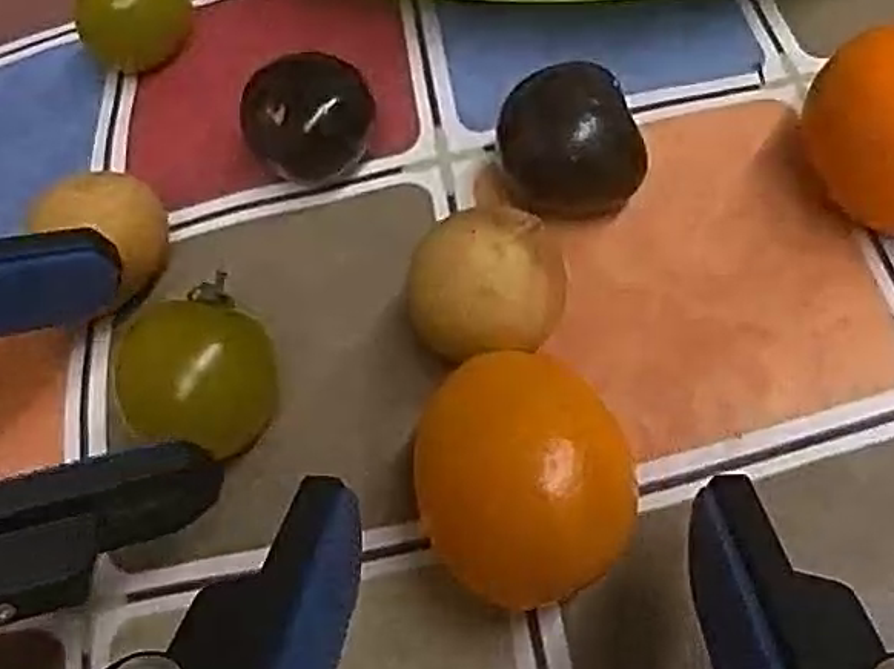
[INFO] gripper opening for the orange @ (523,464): 0.031m.
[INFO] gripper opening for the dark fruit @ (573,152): 0.025m.
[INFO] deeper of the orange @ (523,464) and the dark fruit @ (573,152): The dark fruit.
